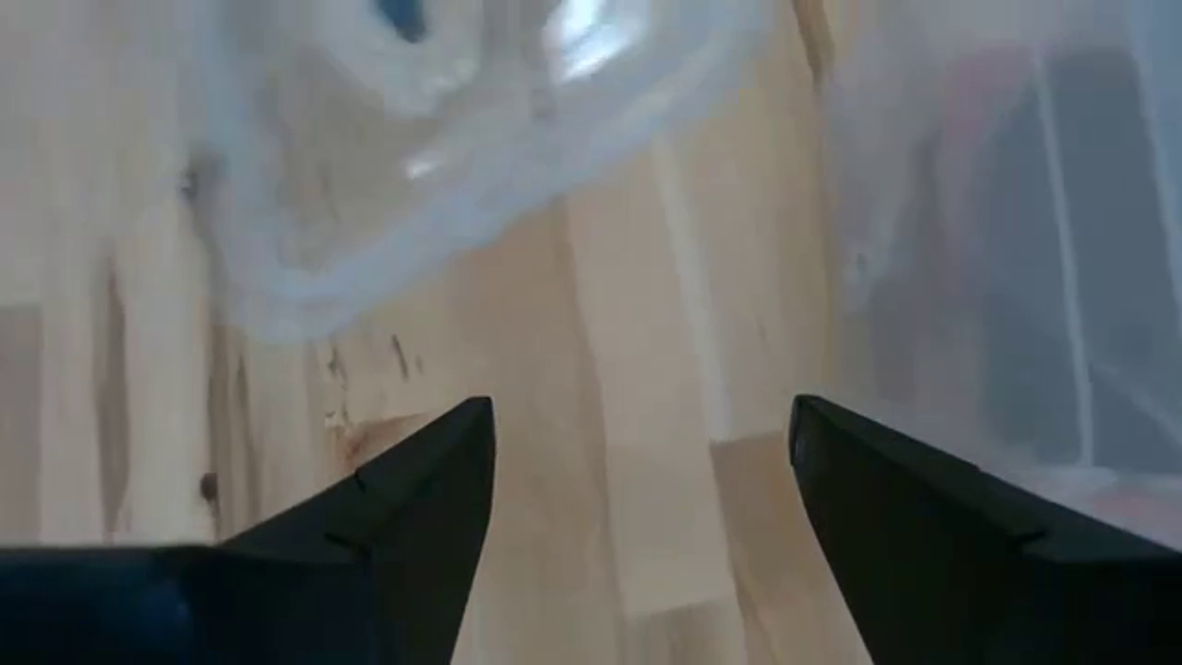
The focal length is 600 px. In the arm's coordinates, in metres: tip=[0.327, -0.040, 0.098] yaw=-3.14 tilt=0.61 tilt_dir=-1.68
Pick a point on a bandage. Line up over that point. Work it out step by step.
Bandage: pixel (1110, 241)
Spot straight below the gripper: (596, 459)
Error right in the picture ≈ 0.218 m
Error up in the picture ≈ 0.092 m
Picture right, in the arm's axes = (cos(yaw), sin(yaw)) = (cos(-3.14), sin(-3.14)) = (-1.000, -0.002)
Picture up, in the arm's axes = (-sin(yaw), cos(yaw)) = (0.002, -1.000)
Move = error right × picture right + error up × picture up = 0.218 × (-1.000, -0.002) + 0.092 × (0.002, -1.000) = (-0.218, -0.092) m
Goal = tip + move = (0.327, -0.040) + (-0.218, -0.092) = (0.109, -0.132) m
Length of the move = √((-0.218)² + (-0.092)²) = 0.237 m
Lined up before the move (within 0.02 m)? 0.237 ≥ 0.02, so no
